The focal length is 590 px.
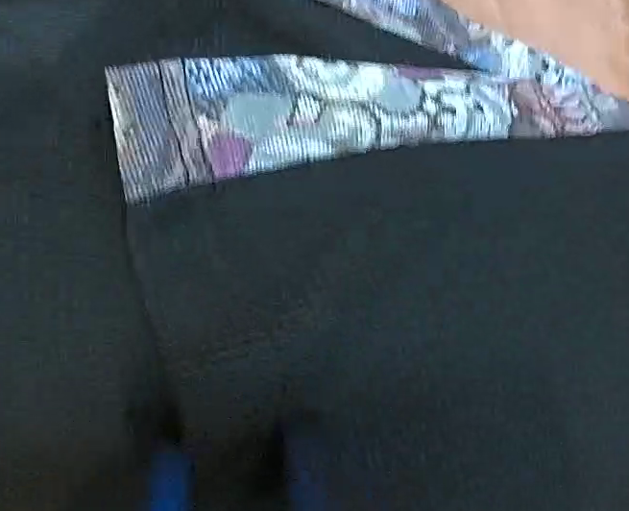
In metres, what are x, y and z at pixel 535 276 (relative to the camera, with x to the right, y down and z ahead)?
(0.062, 0.005, 0.157)

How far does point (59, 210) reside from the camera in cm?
12.0

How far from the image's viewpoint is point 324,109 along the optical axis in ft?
0.49

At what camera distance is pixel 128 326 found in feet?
0.39

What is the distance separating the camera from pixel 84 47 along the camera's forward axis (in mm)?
133

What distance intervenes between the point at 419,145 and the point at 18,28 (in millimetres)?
110

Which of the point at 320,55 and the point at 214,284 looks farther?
the point at 320,55

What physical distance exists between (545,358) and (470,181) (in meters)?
0.05

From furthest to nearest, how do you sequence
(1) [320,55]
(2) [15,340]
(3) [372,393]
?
(1) [320,55]
(3) [372,393]
(2) [15,340]

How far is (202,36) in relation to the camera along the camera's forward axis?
147 millimetres

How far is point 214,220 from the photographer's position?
13.1cm

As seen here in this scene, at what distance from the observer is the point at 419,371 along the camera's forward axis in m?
0.14

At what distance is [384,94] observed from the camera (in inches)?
6.32

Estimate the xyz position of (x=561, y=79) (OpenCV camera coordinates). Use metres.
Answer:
(0.095, -0.066, 0.205)

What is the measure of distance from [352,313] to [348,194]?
0.03 metres

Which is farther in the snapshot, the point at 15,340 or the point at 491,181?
the point at 491,181

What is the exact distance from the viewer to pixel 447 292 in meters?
0.14

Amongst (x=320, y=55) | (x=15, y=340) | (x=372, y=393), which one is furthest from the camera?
(x=320, y=55)

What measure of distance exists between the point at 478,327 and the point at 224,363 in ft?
0.21

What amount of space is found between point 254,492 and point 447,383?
5.3 cm

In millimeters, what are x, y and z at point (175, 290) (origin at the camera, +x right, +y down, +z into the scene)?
(-30, 7, 123)

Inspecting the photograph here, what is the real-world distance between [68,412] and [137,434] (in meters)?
0.01

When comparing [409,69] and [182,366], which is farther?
[409,69]
